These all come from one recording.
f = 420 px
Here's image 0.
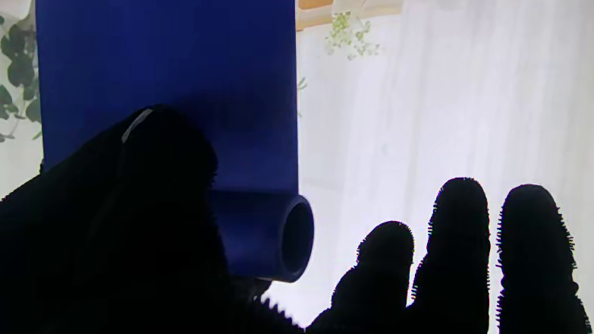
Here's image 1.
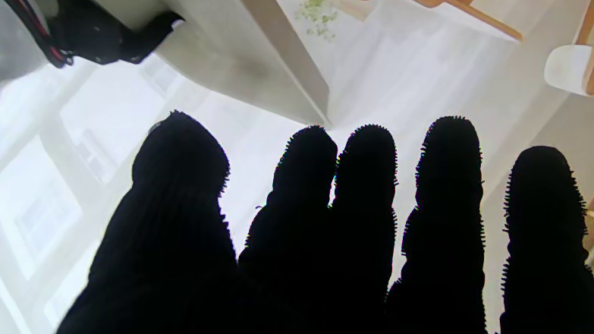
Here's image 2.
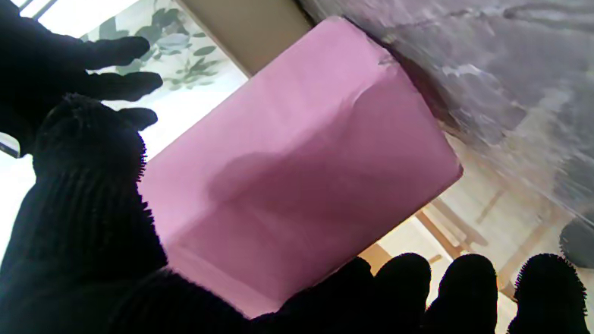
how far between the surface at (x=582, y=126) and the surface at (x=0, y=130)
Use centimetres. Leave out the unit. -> 32.4
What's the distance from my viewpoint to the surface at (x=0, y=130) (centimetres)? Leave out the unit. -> 28.5
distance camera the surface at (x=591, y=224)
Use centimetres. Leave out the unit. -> 9.9
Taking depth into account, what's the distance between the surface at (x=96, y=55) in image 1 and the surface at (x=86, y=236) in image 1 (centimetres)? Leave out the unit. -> 26.9
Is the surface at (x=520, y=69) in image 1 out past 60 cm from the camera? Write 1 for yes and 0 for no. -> 0
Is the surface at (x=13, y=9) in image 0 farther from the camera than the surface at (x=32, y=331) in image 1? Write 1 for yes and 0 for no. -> 1
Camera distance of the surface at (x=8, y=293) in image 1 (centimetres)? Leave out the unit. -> 61.2
